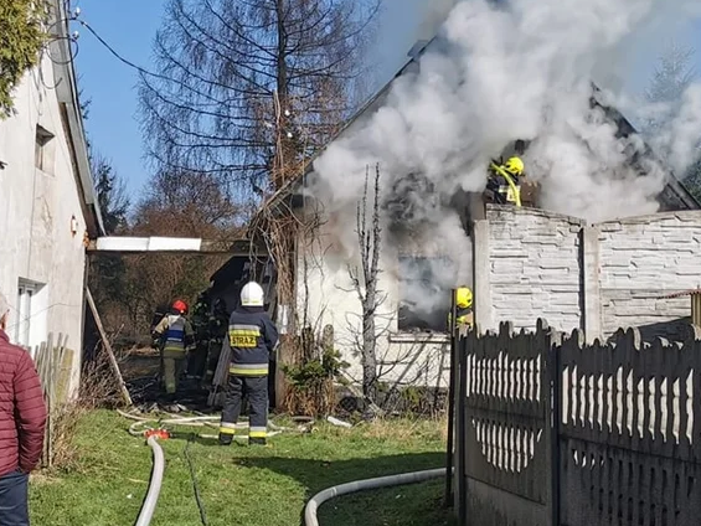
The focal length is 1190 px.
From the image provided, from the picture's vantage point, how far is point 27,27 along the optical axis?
549 centimetres

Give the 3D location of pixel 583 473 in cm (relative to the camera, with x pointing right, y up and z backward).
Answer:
(122, -110, -617)

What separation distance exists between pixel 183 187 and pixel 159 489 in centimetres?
2153

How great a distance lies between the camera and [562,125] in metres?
18.2

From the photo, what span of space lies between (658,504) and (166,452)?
7.37 meters

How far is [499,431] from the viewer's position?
7.64 meters

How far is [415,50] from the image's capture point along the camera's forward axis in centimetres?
1999

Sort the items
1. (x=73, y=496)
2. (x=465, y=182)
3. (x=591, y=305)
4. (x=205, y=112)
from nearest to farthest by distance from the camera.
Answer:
(x=73, y=496), (x=591, y=305), (x=465, y=182), (x=205, y=112)

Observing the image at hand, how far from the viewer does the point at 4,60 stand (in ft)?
18.2

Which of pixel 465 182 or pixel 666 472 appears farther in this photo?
pixel 465 182

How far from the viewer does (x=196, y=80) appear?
96.2 ft

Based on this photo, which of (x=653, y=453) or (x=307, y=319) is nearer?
(x=653, y=453)

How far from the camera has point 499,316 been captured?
1461cm

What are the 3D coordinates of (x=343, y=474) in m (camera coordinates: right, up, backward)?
(-0.06, -1.92, -10.93)

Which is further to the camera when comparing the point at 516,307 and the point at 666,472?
the point at 516,307

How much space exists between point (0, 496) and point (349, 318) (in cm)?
1154

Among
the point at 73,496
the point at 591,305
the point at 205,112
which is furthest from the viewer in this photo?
the point at 205,112

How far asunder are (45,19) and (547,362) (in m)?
3.26

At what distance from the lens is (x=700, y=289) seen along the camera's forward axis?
13.7m

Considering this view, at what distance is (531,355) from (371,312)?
29.5 ft

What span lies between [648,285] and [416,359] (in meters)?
3.65

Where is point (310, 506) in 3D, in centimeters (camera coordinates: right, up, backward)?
(-28, -176, -871)

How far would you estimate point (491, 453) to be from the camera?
7791 millimetres
